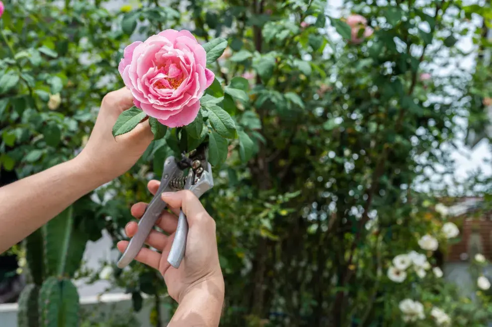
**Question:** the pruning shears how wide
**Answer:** 50 mm

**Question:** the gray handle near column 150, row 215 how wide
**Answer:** 17 mm

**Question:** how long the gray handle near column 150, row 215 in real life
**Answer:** 143 mm

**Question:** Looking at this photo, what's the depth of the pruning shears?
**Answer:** 795 mm

